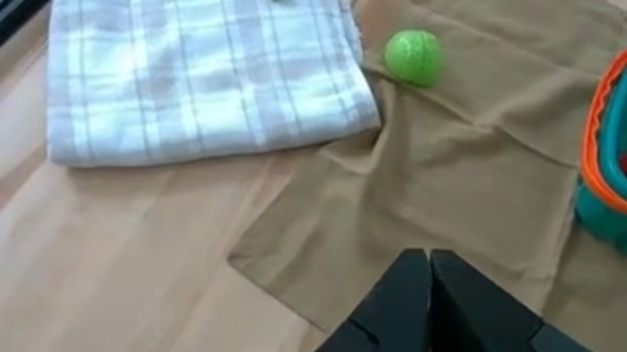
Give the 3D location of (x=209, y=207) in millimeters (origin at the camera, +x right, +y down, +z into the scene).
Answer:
(-78, 24, 446)

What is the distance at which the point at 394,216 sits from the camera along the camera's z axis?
0.447 m

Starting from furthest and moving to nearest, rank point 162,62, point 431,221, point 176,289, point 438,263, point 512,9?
point 512,9 > point 162,62 > point 431,221 > point 176,289 > point 438,263

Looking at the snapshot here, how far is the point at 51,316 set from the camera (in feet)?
1.322

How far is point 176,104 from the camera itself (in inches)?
18.18

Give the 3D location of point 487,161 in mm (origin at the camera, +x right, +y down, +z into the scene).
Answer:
(151, -12, 478)

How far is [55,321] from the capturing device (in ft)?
1.318

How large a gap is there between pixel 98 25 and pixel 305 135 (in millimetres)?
192

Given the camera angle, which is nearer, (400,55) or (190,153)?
(190,153)

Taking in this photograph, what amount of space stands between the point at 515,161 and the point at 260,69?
233mm

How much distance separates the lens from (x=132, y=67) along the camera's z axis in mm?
473

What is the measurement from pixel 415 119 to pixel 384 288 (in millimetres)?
420

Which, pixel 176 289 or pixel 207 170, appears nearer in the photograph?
pixel 176 289

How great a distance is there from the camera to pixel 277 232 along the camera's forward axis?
0.439 meters

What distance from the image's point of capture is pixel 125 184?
0.451 metres

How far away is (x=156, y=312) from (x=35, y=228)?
10.9cm

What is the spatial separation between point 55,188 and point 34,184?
15 millimetres

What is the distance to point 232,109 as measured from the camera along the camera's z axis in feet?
1.518

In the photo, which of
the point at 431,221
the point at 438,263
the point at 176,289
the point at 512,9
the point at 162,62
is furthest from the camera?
the point at 512,9

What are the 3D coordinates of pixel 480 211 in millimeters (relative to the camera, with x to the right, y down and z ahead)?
(139, 29, 456)

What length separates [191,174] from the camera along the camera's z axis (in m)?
0.458

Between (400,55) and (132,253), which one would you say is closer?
(132,253)

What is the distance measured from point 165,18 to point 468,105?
0.274 meters
